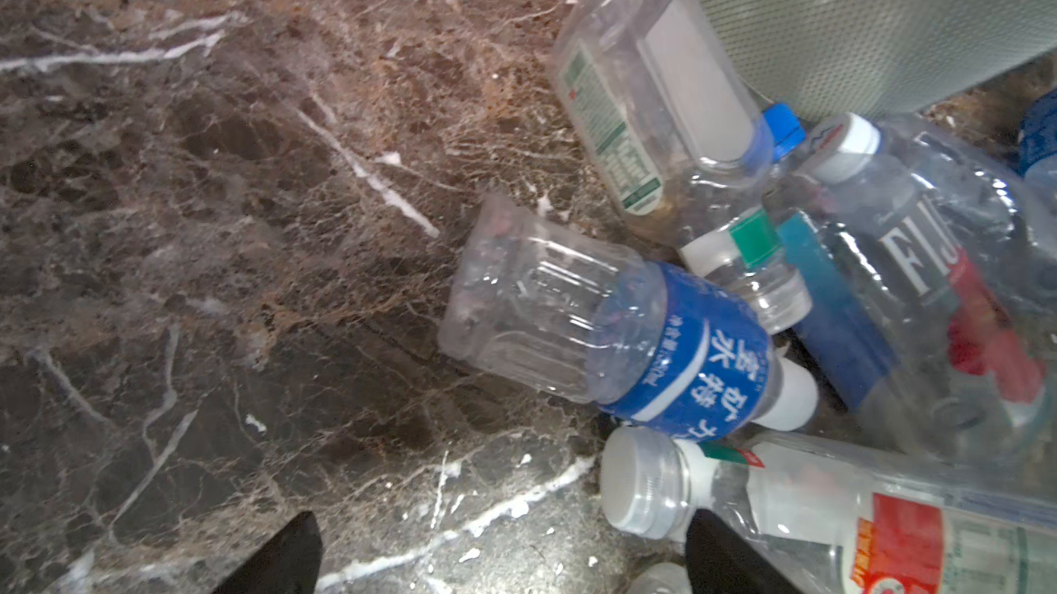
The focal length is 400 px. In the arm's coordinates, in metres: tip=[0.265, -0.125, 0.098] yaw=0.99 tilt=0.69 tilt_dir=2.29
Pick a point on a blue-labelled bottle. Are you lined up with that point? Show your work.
Blue-labelled bottle: at (592, 324)
Spot straight below the gripper: (452, 465)
Offset right in the picture: about 0.041 m
Offset up in the picture: about 0.052 m
Picture right, in the arm's axes = (cos(yaw), sin(yaw)) = (cos(0.99), sin(0.99)) = (0.549, 0.836)
Picture up, in the arm's axes = (-sin(yaw), cos(yaw)) = (-0.836, 0.549)
Move = offset right * picture right + offset up * picture up = 0.041 * (0.549, 0.836) + 0.052 * (-0.836, 0.549) = (-0.021, 0.063) m
Goal = tip + move = (0.265, -0.125) + (-0.021, 0.063) = (0.244, -0.062) m
Length of the move = sqrt((-0.021)^2 + 0.063^2) = 0.066 m
Lined up (within 0.02 m)? 0.066 >= 0.02, so no
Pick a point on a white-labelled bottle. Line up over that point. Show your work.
White-labelled bottle: at (652, 94)
Spot straight below the gripper: (452, 465)
Offset right in the picture: about 0.076 m
Offset up in the picture: about 0.146 m
Picture right, in the arm's axes = (cos(yaw), sin(yaw)) = (cos(0.99), sin(0.99)) = (0.549, 0.836)
Picture up, in the arm's axes = (-sin(yaw), cos(yaw)) = (-0.836, 0.549)
Move = offset right * picture right + offset up * picture up = 0.076 * (0.549, 0.836) + 0.146 * (-0.836, 0.549) = (-0.080, 0.144) m
Goal = tip + move = (0.265, -0.125) + (-0.080, 0.144) = (0.185, 0.019) m
Length of the move = sqrt((-0.080)^2 + 0.144^2) = 0.165 m
Lined up already (within 0.02 m)? 0.165 >= 0.02, so no
